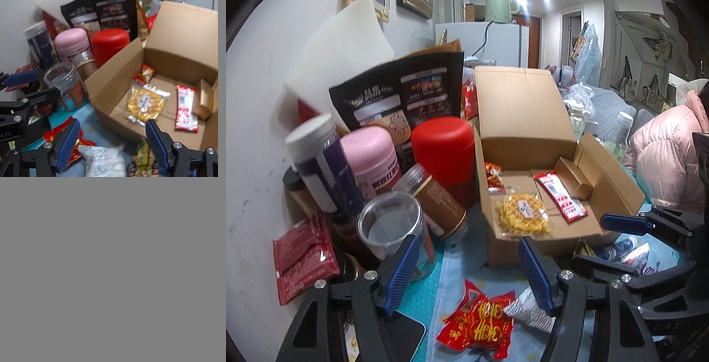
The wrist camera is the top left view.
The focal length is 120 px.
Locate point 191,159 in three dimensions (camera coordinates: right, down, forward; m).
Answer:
(0.056, 0.050, 0.059)

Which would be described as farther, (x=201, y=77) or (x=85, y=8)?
(x=85, y=8)

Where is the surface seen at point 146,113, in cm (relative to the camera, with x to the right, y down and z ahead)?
(8.0, 5.5, 25.1)

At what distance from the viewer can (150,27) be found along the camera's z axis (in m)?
0.43

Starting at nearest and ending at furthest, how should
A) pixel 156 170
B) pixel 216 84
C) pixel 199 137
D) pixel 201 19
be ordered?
pixel 156 170, pixel 199 137, pixel 216 84, pixel 201 19

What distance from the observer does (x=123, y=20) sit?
326mm

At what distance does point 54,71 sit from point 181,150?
0.995 feet

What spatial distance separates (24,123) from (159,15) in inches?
17.74

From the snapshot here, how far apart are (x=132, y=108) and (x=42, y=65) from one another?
25.0 centimetres

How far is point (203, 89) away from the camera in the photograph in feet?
0.79

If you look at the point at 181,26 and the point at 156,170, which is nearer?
the point at 156,170

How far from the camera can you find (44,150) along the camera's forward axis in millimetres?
69

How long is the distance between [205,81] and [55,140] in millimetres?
360

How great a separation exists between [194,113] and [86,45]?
348 mm

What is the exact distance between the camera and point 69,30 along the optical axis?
0.34 m

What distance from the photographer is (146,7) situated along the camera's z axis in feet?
1.65

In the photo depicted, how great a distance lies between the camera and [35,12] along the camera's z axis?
292 millimetres

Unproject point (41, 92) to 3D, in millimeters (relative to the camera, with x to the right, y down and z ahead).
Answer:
(-74, 5, 119)

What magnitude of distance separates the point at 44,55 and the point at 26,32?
7.6 cm

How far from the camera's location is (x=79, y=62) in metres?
0.29

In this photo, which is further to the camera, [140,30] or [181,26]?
[140,30]

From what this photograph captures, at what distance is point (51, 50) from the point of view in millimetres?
274

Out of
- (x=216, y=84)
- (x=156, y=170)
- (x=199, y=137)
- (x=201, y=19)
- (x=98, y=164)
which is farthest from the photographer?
(x=201, y=19)
